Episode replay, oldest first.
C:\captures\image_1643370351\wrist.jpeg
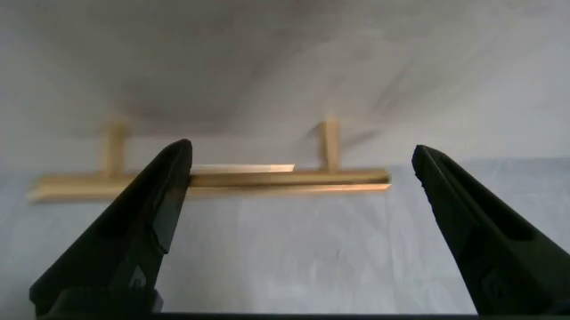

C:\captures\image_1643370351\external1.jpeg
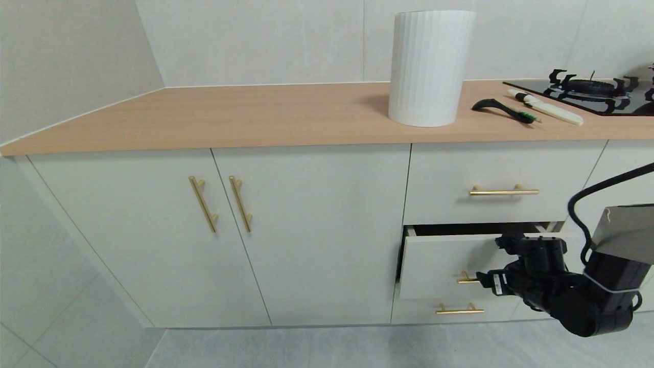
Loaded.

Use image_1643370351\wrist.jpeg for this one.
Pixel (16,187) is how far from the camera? 49.1 centimetres
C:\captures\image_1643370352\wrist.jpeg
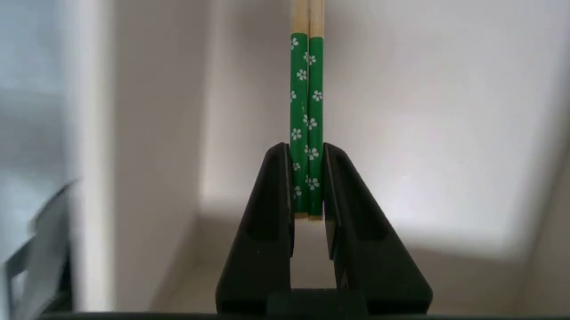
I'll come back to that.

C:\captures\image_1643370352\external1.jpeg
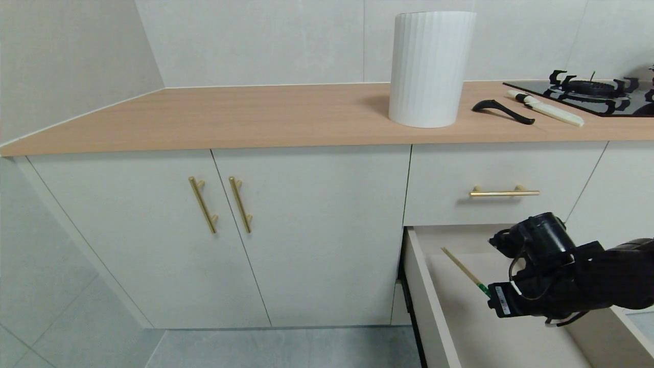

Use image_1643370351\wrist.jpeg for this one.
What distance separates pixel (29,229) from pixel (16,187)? 7.8 centimetres
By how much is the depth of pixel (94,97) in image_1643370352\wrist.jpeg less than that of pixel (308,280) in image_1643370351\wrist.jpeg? 36.1 centimetres
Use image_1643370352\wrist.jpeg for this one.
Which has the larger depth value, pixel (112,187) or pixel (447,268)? pixel (447,268)
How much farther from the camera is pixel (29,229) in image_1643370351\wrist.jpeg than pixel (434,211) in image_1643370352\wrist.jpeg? 19.8 centimetres
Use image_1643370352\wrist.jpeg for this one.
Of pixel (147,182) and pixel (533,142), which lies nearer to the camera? pixel (147,182)
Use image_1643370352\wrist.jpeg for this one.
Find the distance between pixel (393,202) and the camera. 28.3 centimetres
